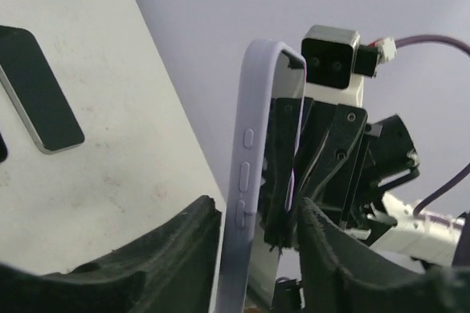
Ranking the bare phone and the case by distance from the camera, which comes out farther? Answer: the bare phone
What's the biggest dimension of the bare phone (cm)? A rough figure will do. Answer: 15 cm
